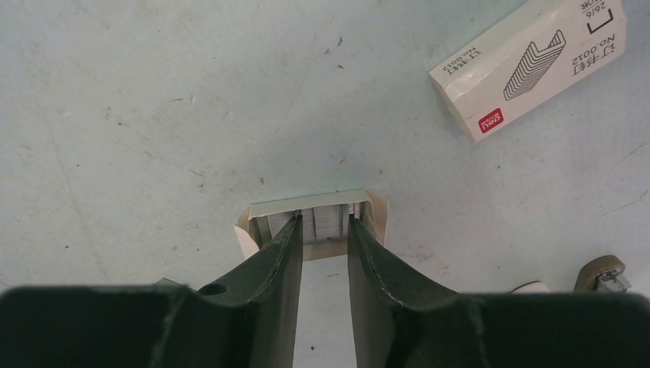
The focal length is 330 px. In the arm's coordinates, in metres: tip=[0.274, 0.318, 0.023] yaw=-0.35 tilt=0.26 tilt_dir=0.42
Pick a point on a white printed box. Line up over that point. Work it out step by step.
White printed box: at (558, 38)
Spot straight below the gripper: (323, 219)
Error right in the image ~ 0.072 m
Error up in the image ~ 0.079 m
Image right, in the arm's axes = (cos(yaw), sin(yaw)) = (cos(-0.35), sin(-0.35)) = (0.939, -0.343)
Image up, in the arm's axes = (-sin(yaw), cos(yaw)) = (0.343, 0.939)
Move = error right * image right + error up * image up = 0.072 * (0.939, -0.343) + 0.079 * (0.343, 0.939) = (0.095, 0.049) m
Goal = tip + move = (0.274, 0.318) + (0.095, 0.049) = (0.369, 0.367) m
Length of the move = sqrt(0.095**2 + 0.049**2) = 0.107 m
Lined up before the move (within 0.02 m)? 0.107 >= 0.02, so no
